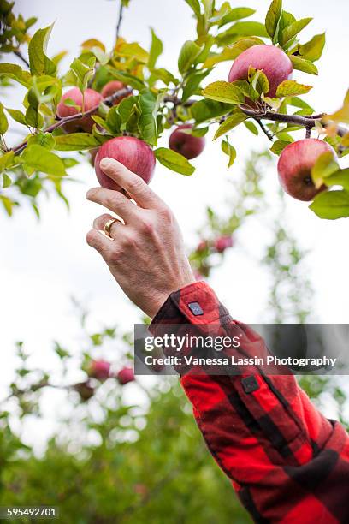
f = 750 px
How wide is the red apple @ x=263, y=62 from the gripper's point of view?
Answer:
Approximately 2.8 inches.
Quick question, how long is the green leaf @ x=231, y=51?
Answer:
That's around 3.2 inches.
